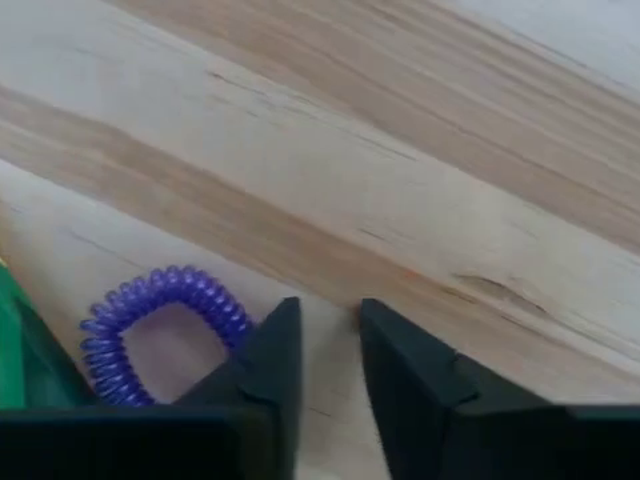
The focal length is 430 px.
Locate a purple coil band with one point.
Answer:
[150, 327]

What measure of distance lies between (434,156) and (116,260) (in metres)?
0.078

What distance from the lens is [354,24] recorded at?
0.315 ft

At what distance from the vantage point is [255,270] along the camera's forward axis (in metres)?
0.103

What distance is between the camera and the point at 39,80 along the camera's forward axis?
93 mm

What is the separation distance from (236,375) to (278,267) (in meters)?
0.041

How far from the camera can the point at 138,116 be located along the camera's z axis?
0.095m

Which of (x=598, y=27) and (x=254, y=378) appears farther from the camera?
(x=598, y=27)

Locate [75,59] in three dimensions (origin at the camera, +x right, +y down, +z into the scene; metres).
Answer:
(-0.054, -0.040, 0.093)

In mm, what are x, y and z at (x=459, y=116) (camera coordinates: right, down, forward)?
(32, -28, 101)

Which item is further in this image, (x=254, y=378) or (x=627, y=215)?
(x=627, y=215)

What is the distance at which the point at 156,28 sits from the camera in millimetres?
93

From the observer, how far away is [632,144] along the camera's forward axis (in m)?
0.105

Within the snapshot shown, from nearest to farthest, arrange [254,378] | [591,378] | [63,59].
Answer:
1. [254,378]
2. [63,59]
3. [591,378]

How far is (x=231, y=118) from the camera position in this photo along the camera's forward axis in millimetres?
97

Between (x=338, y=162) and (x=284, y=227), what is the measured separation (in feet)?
0.064

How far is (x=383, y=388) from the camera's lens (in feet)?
0.282

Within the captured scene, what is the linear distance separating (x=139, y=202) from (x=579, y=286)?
108mm
